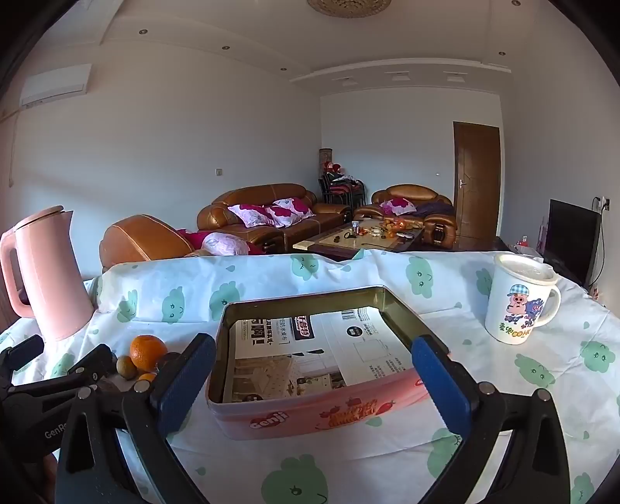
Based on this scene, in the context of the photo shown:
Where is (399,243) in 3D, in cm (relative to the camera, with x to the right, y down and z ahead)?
(67.5, -18.6, 176.4)

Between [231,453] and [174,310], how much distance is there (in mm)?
242

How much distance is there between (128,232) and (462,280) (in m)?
1.432

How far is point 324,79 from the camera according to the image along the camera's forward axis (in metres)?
3.229

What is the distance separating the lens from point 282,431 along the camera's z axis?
0.490 ft

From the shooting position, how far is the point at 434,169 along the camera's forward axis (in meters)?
3.561

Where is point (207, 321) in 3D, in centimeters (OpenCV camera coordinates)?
(-14.2, 7.4, 29.4)

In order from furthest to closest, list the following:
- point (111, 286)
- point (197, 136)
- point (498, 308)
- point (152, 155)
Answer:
1. point (197, 136)
2. point (152, 155)
3. point (111, 286)
4. point (498, 308)

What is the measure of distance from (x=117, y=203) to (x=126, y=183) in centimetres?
22.0

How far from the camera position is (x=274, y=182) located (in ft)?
11.424

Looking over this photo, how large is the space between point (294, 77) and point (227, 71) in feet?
4.577

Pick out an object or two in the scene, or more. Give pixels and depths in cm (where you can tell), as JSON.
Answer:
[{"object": "white mug", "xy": [517, 298]}, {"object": "pink tin", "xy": [310, 406], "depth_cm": 14.4}]

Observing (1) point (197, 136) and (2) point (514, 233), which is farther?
(2) point (514, 233)

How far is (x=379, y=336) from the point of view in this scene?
269mm

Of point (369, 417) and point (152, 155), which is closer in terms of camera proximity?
point (369, 417)

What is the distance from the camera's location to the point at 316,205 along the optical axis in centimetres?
363.7

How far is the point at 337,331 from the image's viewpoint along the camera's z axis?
283 mm

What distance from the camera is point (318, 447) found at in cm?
14.3
